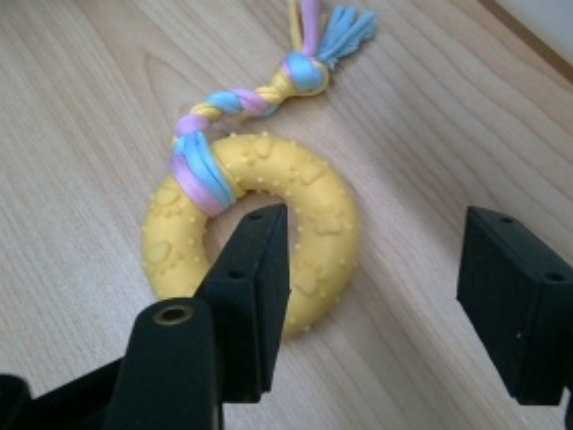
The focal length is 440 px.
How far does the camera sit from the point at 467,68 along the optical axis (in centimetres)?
16.2

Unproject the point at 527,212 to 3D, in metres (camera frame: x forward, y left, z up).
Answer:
(0.140, -0.081, 0.001)

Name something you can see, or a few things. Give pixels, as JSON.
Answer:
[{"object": "ring", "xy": [317, 221]}]

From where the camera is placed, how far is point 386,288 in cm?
14.2

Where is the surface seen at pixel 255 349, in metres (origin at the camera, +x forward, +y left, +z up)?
(0.075, 0.005, -0.023)

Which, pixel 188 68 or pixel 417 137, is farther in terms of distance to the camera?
pixel 188 68

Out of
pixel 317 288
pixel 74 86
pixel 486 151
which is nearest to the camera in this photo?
pixel 317 288

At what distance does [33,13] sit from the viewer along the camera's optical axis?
213 mm

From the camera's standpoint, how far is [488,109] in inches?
6.11

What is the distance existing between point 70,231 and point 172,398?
13.4 centimetres

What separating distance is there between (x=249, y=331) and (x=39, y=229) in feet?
0.430

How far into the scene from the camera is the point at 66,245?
0.170m

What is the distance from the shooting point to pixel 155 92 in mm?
185

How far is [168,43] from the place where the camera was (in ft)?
0.634

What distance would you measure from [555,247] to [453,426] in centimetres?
6.6

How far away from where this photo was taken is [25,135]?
19.0 cm

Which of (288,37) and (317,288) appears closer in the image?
(317,288)

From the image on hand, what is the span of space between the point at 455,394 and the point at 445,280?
0.035 m
